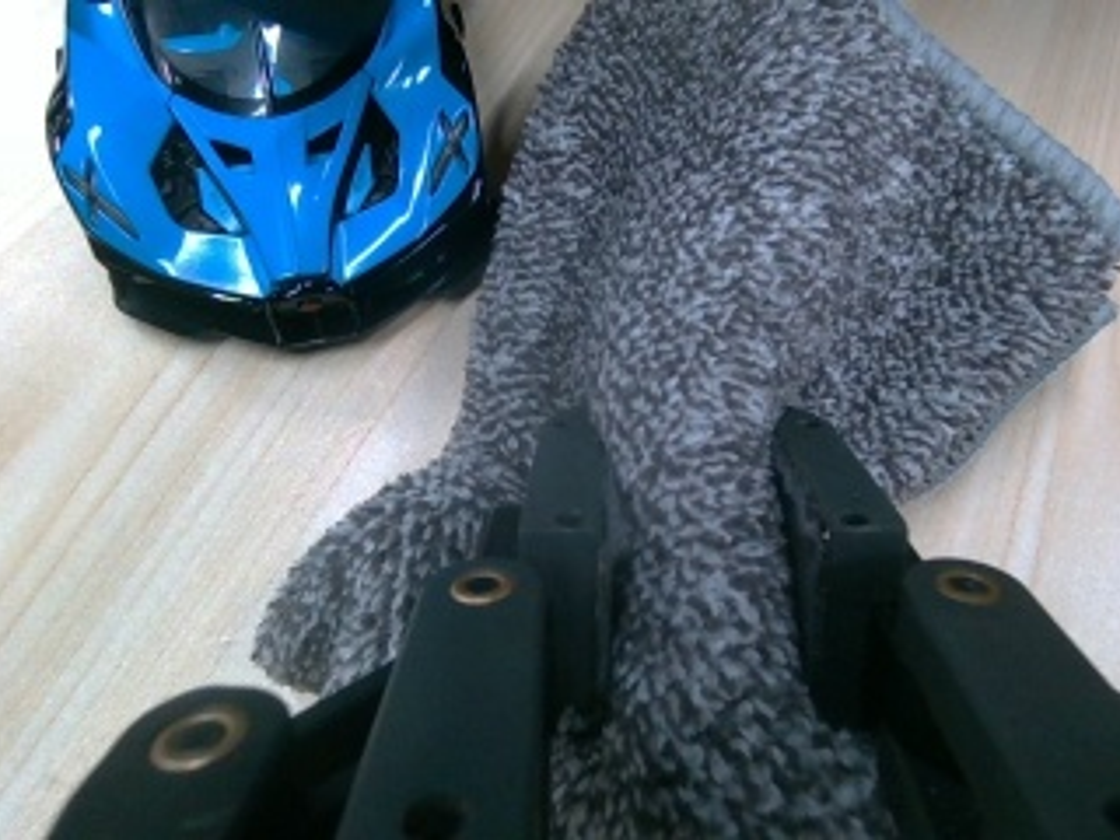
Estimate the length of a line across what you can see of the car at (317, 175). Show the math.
Physical size ≈ 6.6 cm
Opposite edges: (57, 175), (484, 175)
Apparent size = 484 − 57 = 427 px
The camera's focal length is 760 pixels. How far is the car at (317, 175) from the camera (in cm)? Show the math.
Depth = focal length × physical size ÷ apparent size = 760 × 6.6 ÷ 427 = 11.7 cm
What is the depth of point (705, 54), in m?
0.106
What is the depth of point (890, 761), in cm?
7.0
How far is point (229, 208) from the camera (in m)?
0.121
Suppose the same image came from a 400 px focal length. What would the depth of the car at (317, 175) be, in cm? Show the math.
Depth = focal length × physical size ÷ apparent size = 400 × 6.6 ÷ 427 = 6.2 cm
